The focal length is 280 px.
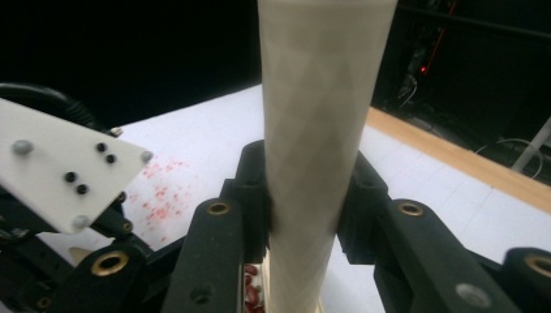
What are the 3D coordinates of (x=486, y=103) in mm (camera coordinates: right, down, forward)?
(1096, -274, 1457)

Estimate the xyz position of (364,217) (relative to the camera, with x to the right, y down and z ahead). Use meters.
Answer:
(0.024, 0.017, 0.078)

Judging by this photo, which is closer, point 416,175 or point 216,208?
point 216,208

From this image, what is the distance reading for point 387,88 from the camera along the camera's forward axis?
1.638m

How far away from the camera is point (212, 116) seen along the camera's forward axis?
17.13 inches

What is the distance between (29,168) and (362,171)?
0.118 meters

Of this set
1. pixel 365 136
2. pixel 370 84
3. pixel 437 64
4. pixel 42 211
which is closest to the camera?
pixel 370 84

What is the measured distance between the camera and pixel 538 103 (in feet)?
4.148

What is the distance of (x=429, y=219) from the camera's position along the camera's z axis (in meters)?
0.067

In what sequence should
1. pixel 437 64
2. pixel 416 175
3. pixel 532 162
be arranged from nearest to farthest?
pixel 416 175, pixel 532 162, pixel 437 64

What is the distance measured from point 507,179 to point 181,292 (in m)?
0.476

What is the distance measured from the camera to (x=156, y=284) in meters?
0.063

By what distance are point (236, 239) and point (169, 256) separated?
0.78 inches

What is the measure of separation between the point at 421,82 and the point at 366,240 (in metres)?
1.920

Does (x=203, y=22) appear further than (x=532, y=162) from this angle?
No

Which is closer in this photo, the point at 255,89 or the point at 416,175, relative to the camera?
the point at 416,175

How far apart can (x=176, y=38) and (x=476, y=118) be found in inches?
60.93

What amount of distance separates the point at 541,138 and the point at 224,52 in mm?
1414

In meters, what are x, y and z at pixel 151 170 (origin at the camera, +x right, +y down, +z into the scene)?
(-0.144, 0.016, 0.329)

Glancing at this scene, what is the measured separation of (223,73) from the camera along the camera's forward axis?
48.25 inches

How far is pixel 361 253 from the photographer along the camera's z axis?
0.081 m

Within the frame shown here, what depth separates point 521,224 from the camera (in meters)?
0.299

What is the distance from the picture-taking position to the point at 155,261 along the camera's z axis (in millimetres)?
66
